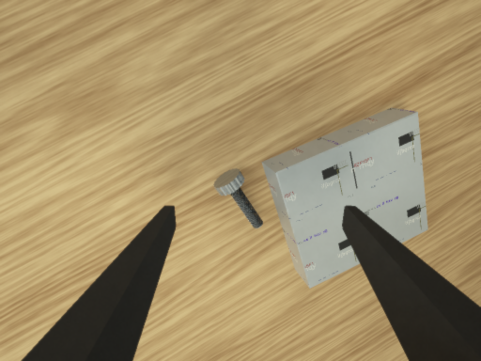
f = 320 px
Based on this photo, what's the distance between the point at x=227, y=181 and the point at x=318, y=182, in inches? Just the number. 2
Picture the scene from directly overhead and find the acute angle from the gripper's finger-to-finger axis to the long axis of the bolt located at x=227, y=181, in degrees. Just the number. 58
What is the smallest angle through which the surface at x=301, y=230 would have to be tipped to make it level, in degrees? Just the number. 0
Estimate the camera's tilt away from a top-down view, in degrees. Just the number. 25
